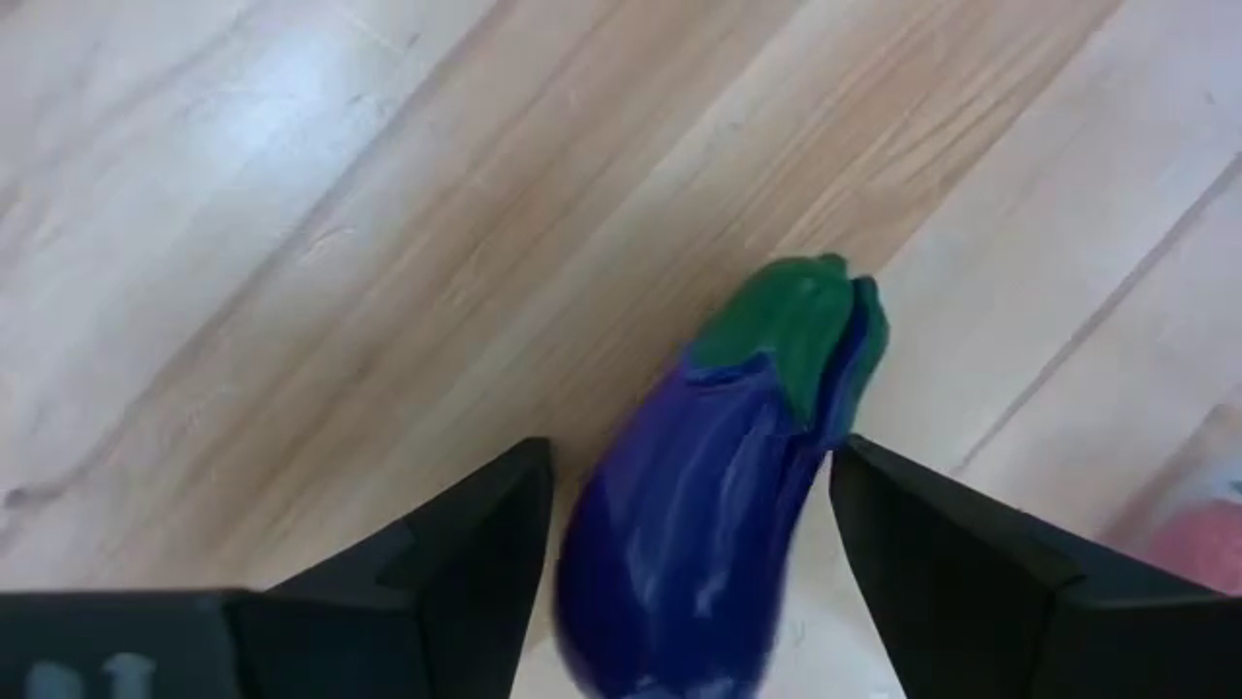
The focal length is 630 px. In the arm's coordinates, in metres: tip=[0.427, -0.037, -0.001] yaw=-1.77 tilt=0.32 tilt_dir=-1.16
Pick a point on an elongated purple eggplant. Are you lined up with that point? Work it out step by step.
Elongated purple eggplant: at (709, 525)
Going straight down, the gripper lands at: (685, 465)
Error right in the image: about -0.004 m
Error up in the image: about -0.002 m
Image right, in the arm's axes = (cos(yaw), sin(yaw)) = (cos(-1.77), sin(-1.77)) = (-0.198, -0.980)
Image up, in the arm's axes = (-sin(yaw), cos(yaw)) = (0.980, -0.198)
Move = error right * image right + error up * image up = -0.004 * (-0.198, -0.980) + (-0.002) * (0.980, -0.198) = (-0.001, 0.004) m
Target = tip + move = (0.427, -0.037) + (-0.001, 0.004) = (0.426, -0.033) m
Length of the move = sqrt((-0.001)^2 + 0.004^2) = 0.004 m
Lined up (within 0.02 m)? 0.004 < 0.02, so yes
